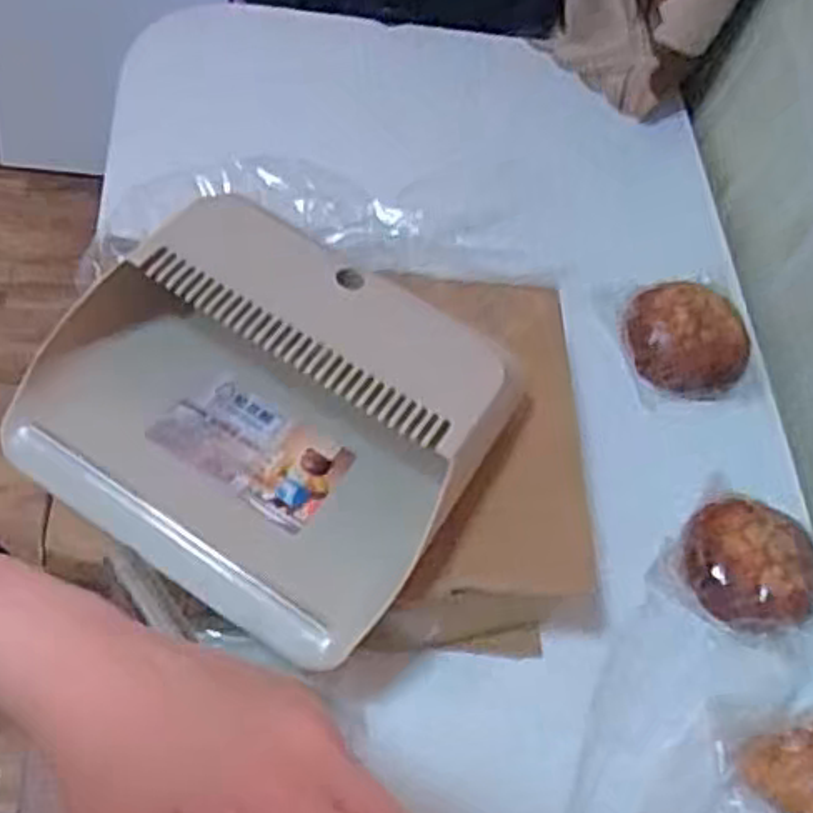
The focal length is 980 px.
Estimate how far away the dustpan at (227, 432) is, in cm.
61.5
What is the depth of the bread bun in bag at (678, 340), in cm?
84.0
